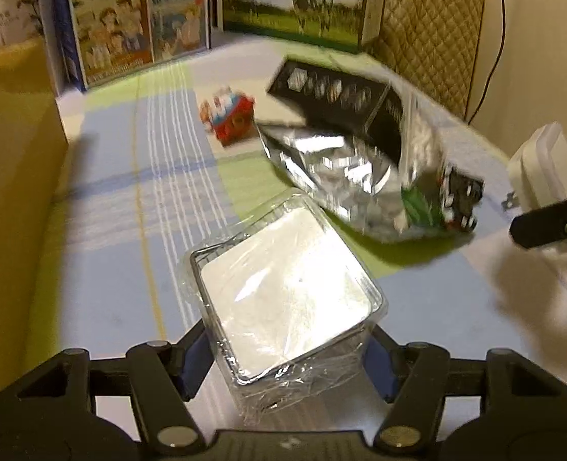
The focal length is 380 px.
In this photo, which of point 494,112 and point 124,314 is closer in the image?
point 124,314

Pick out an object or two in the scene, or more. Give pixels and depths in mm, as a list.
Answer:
- night light (547, 179): 155 mm
- picture box (137, 24): 459 mm
- black box (341, 97): 287 mm
- small red toy (230, 116): 351 mm

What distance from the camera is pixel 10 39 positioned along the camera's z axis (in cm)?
36.8

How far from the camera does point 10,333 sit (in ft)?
0.613

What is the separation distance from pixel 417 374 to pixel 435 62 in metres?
0.938

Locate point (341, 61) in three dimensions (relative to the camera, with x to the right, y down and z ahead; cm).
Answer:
(9.0, -26.9, 55.8)

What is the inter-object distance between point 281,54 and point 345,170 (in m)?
0.371

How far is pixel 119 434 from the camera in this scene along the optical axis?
0.056 m

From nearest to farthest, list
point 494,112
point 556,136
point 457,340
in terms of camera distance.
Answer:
point 556,136 → point 457,340 → point 494,112

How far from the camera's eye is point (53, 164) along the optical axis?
31.7 centimetres

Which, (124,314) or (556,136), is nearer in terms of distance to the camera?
(556,136)

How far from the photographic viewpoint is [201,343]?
120mm

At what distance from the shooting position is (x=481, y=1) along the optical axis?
0.760 m

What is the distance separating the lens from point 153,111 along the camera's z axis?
42.6cm

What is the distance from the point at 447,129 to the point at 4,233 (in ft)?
1.498

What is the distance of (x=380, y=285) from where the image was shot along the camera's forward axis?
0.253 metres

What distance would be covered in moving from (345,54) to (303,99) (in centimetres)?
33.3

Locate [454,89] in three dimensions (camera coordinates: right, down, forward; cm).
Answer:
(45.4, -37.8, 89.6)
